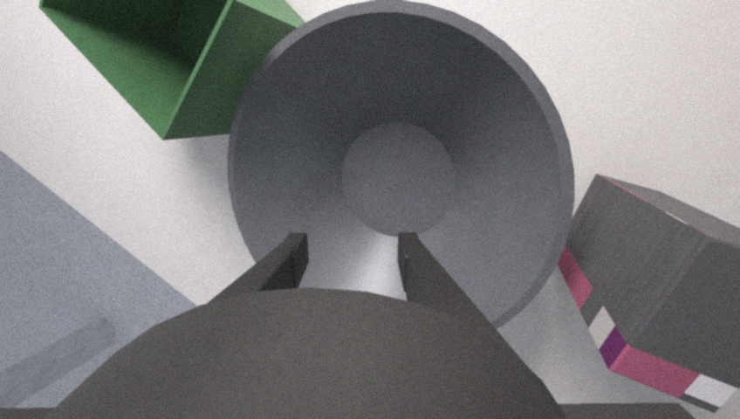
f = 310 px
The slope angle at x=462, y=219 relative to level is 47°.
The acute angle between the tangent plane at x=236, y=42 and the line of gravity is 0°.
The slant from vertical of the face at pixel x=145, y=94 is 0°.
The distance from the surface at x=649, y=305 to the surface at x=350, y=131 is 16.1 cm.
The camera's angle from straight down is 26°.
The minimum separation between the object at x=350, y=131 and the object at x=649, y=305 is 1.6 cm.
